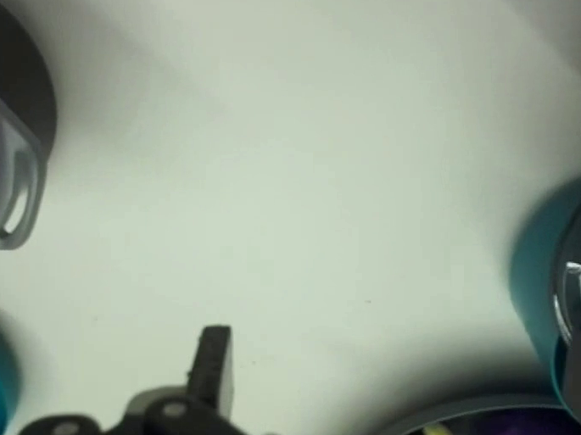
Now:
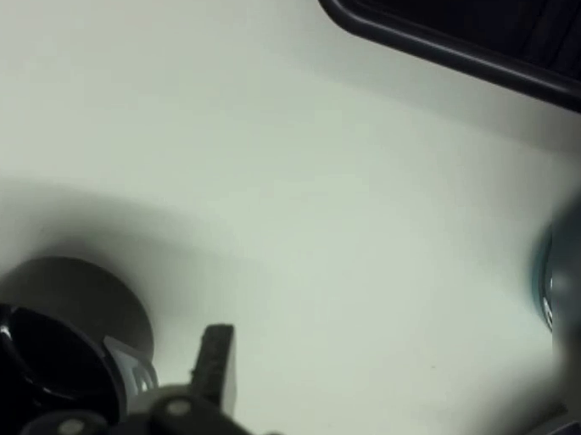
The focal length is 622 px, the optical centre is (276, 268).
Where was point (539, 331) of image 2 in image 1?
[493, 301]
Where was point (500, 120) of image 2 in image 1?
[570, 37]
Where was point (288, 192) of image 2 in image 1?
[292, 22]
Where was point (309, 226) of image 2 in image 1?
[298, 77]
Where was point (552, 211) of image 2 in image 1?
[572, 171]
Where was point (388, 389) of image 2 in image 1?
[306, 309]
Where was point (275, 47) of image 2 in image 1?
out of view
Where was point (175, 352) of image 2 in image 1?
[73, 173]
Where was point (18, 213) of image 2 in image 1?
out of view
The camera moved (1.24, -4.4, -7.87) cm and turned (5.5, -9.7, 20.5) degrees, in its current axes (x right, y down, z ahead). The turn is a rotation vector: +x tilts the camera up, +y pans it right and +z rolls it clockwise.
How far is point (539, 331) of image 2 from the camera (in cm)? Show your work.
Same point in image 1: (493, 301)
Lens distortion: small
With the camera's turn undone = (493, 301) rotated by (-5.5, 9.7, -20.5) degrees = (627, 260)
Parallax in x = 627 - 539 = 88 px
Pixels from centre = 627 - 276 = 351 px
Depth = (focal length × move right - pixels from centre × move ahead) / parallax = (622 × 1.24 - 351 × (-7.87)) / 88 = (771.28 - (-2762.37)) / 88 = 3533.65 / 88 = 40.2 cm
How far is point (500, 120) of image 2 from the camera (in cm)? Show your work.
Same point in image 1: (570, 37)
Lens distortion: small
With the camera's turn undone = (570, 37) rotated by (-5.5, 9.7, -20.5) degrees = (595, -25)
Parallax in y = -25 - 120 = -145 px
Pixels from centre = -25 - 268 = -293 px
Depth = (focal length × move down - pixels from centre × move ahead) / parallax = (622 × (-4.4) - (-293) × (-7.87)) / (-145) = (-2736.8 - 2305.91) / (-145) = -5042.71 / (-145) = 34.8 cm
